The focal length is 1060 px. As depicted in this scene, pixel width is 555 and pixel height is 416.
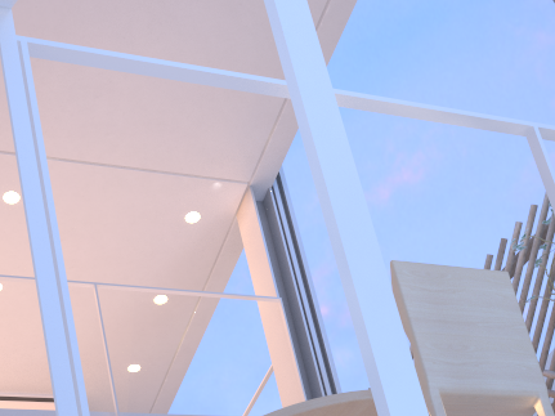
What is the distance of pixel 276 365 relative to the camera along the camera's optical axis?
384cm

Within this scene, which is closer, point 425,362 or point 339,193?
point 339,193

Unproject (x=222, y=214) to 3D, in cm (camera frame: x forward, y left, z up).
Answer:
(431, 21, -3)

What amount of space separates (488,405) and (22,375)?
142 inches

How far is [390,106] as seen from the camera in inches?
57.3

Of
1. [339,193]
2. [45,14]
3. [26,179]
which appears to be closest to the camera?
[339,193]

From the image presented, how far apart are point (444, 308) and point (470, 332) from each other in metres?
0.05

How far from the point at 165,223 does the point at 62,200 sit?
402mm

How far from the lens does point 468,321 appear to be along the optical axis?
1515 millimetres

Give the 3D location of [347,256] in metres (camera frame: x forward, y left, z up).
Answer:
(0.44, -0.03, -0.02)

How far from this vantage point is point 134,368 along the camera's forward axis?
4869 millimetres

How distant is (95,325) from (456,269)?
3.21m

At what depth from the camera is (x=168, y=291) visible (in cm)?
369

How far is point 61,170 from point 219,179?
1.87 ft

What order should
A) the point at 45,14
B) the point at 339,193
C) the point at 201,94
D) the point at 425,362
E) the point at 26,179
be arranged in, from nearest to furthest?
1. the point at 339,193
2. the point at 26,179
3. the point at 425,362
4. the point at 45,14
5. the point at 201,94

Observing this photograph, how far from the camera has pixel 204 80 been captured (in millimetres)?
1366

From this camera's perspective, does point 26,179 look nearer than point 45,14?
Yes

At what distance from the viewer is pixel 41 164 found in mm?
1165

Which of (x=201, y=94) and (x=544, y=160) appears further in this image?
(x=201, y=94)

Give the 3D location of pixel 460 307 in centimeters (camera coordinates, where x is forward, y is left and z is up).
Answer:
(153, -25, -13)

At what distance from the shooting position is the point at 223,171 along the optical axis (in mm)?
4158

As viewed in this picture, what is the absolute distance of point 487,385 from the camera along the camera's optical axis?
1.45 metres

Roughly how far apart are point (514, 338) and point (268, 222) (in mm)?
2738
